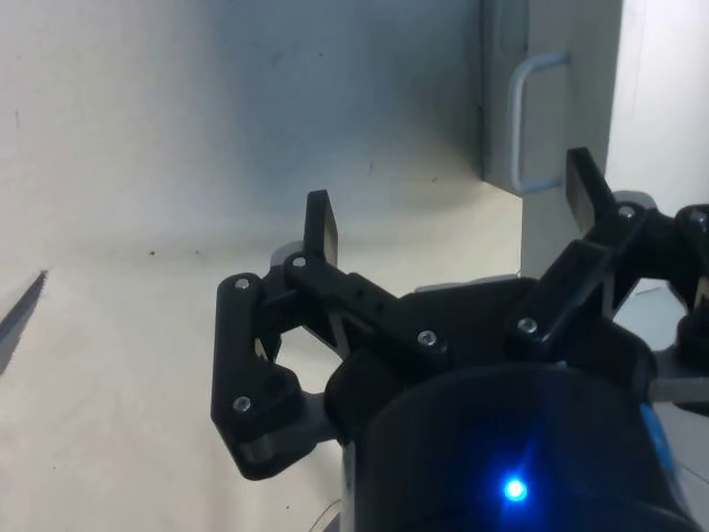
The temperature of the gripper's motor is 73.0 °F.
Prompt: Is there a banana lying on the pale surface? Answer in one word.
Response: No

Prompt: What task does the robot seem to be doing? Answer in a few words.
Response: Possibly reaching toward a handle

Prompt: The handle located at (x=516, y=124) is how far from point (x=102, y=161)?
Response: 265mm.

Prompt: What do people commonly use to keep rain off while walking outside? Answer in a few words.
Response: An umbrella or raincoat

Prompt: the handle located at (x=516, y=124) further from lens than point (x=103, y=317)
Response: No.

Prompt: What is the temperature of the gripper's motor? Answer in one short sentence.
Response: The gripper's motor is at 73.0 °F.

Prompt: whether point (x=102, y=161) is farther from the viewer than point (x=209, y=420)
Response: No.

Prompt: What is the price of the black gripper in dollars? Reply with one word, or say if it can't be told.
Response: Unknown

